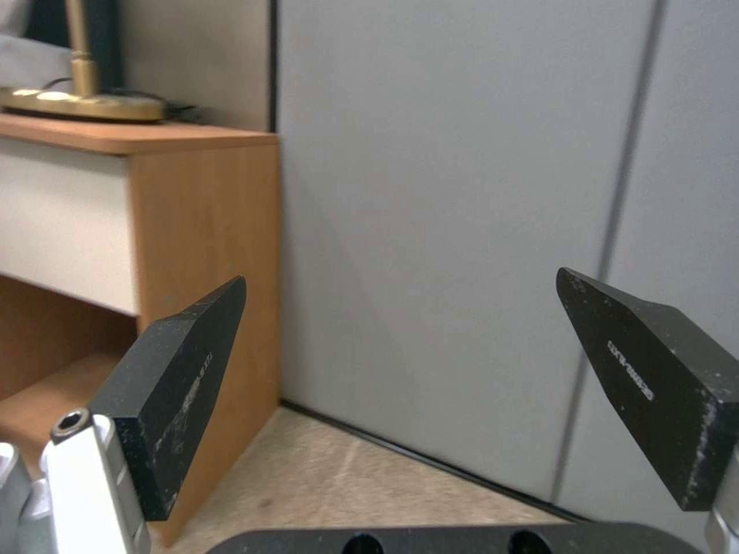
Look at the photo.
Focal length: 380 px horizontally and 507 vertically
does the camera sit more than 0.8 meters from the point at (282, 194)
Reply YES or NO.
NO.
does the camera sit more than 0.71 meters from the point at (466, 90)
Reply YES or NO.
NO.
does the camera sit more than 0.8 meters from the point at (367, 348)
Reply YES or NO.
NO.
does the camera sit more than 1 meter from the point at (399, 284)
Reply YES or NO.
NO.
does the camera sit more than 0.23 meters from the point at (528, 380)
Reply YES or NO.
YES.
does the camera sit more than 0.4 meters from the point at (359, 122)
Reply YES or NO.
YES.
